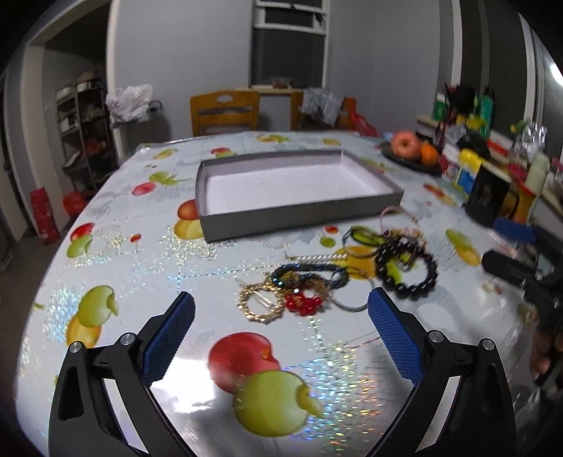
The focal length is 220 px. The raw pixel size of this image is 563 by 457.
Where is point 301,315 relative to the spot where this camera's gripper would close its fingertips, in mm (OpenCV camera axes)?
(17, 35, 44)

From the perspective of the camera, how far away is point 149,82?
0.922 m

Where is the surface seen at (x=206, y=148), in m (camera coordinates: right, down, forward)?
(-0.204, -0.227, 0.530)

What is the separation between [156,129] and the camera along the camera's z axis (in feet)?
3.734

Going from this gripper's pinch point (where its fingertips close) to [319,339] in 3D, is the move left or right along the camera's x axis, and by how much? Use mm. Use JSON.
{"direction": "right", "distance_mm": 30}

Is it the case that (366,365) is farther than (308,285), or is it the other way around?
(308,285)

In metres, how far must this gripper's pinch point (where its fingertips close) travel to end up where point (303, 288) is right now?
0.070

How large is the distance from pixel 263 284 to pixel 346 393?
121 millimetres

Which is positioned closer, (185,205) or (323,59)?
(185,205)

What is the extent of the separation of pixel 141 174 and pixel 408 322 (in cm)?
52.5

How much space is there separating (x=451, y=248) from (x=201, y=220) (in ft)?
1.113

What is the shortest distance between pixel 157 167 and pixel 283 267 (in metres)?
0.413

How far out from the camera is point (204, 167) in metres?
0.363

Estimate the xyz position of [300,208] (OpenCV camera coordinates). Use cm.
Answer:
(2.1, -2.7, 24.9)

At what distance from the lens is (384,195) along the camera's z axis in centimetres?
28.0

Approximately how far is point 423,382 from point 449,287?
0.214m

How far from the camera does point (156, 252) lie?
8.80 inches

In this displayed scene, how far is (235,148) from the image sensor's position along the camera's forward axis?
527mm

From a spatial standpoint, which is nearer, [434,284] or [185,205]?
[434,284]

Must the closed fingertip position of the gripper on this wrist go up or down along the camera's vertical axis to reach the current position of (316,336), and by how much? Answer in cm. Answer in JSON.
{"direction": "down", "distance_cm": 4.9}

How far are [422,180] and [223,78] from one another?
4.083 feet

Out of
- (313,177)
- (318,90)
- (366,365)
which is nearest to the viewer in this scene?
(366,365)

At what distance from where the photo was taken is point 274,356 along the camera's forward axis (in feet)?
0.472

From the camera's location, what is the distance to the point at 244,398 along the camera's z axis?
4.57 inches

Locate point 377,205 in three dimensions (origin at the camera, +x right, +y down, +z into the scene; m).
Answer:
(0.136, -0.038, 0.288)

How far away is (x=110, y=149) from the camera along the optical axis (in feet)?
6.157

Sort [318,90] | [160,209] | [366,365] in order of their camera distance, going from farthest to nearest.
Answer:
[318,90]
[160,209]
[366,365]
